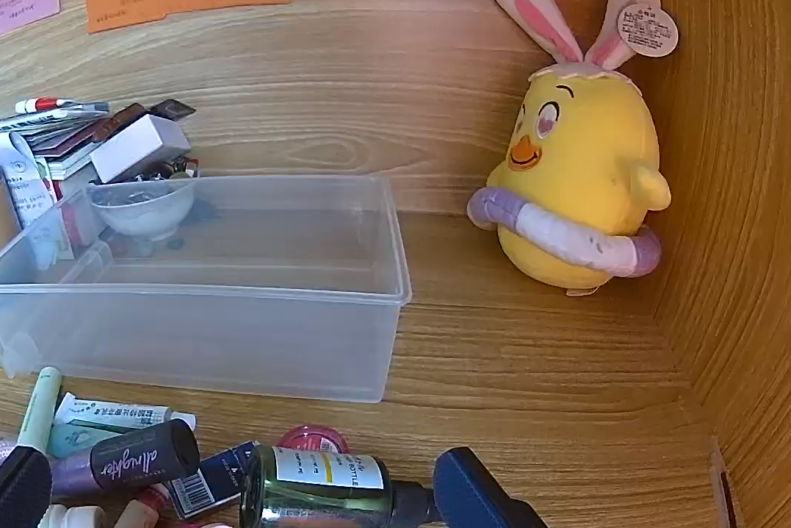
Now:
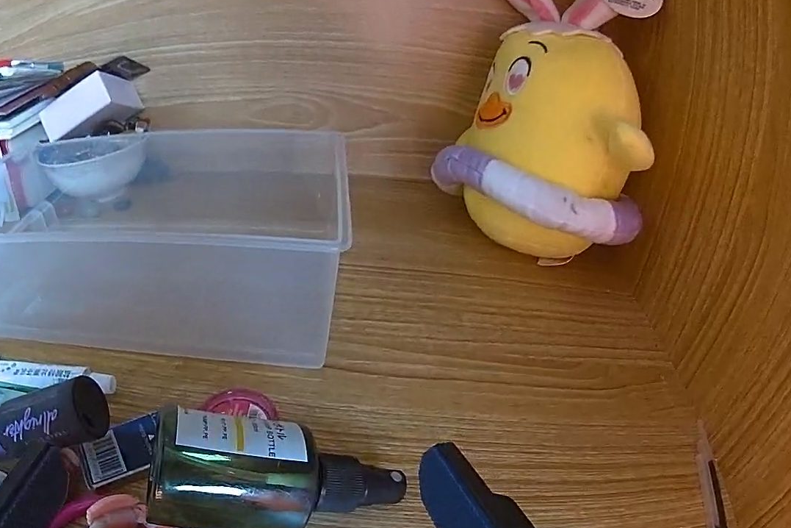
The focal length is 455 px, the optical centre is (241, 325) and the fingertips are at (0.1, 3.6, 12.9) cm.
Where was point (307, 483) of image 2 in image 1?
[381, 506]
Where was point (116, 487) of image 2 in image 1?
[206, 517]
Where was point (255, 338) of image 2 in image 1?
[320, 377]
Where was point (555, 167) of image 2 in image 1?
[582, 207]
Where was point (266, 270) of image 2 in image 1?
[335, 320]
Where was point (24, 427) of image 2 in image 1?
[123, 467]
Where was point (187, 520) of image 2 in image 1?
out of view
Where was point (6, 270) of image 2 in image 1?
[74, 314]
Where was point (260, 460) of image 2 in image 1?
[345, 489]
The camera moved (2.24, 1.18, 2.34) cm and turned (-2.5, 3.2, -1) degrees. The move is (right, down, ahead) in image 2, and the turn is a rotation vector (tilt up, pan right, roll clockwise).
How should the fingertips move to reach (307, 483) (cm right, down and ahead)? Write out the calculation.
Match in image 1: (381, 506)
Lens distortion: too large to triangulate
Estimated depth ~ 13.7 cm
Right of the camera ~ 2.1 cm
Down from the camera ~ 5.0 cm
From the fingertips = (right, down, depth) - fingertips = (2.1, 5.0, 13.7) - (0.1, 3.6, 12.9) = (2.0, 1.4, 0.8) cm
Between the fingers? maybe
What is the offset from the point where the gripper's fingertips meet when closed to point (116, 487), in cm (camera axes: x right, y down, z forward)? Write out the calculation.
Match in image 1: (206, 517)
Lens distortion: too large to triangulate
Estimated depth ~ 17.3 cm
Right of the camera ~ -5.1 cm
Down from the camera ~ 6.6 cm
From the fingertips = (right, down, depth) - fingertips = (-5.1, 6.6, 17.3) - (0.1, 3.6, 12.9) = (-5.2, 3.0, 4.4) cm
Between the fingers? no
